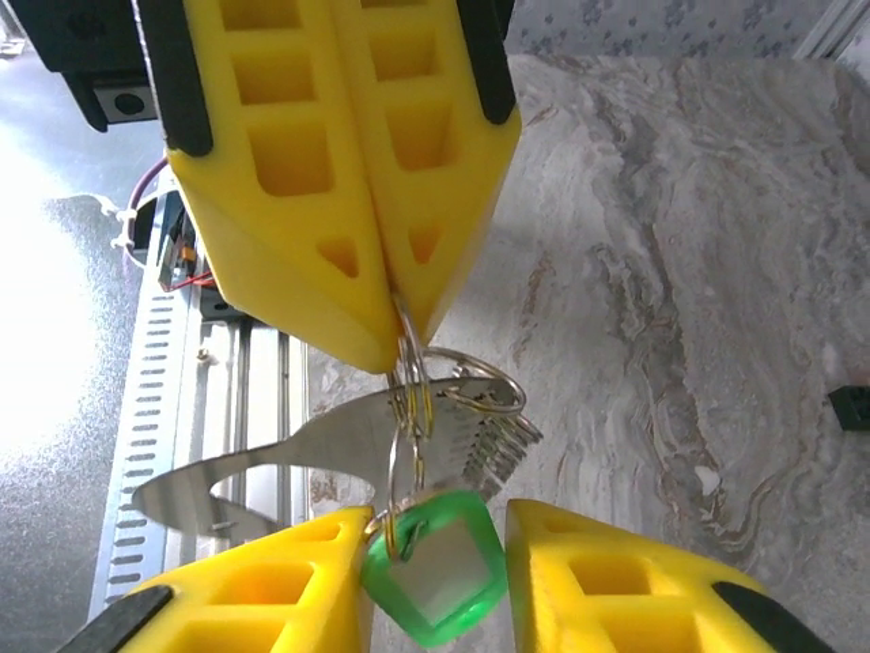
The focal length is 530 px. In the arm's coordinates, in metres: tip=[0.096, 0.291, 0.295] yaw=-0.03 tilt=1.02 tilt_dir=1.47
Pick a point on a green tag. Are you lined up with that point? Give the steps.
Green tag: at (438, 572)
Going straight down, the gripper lands at: (442, 528)
Gap right in the picture ≈ -0.001 m
Gap up in the picture ≈ -0.008 m
Picture right, in the arm's axes = (cos(yaw), sin(yaw)) = (cos(-0.03), sin(-0.03)) = (1.000, -0.030)
Picture up, in the arm's axes = (-sin(yaw), cos(yaw)) = (0.030, 1.000)
Move = gap right * picture right + gap up * picture up = -0.001 * (1.000, -0.030) + (-0.008) * (0.030, 1.000) = (-0.001, -0.008) m
New position = tip + move = (0.096, 0.291) + (-0.001, -0.008) = (0.095, 0.283) m
Length of the move = sqrt((-0.001)^2 + (-0.008)^2) = 0.008 m
Lined up (within 0.02 m)? 0.008 < 0.02, so yes
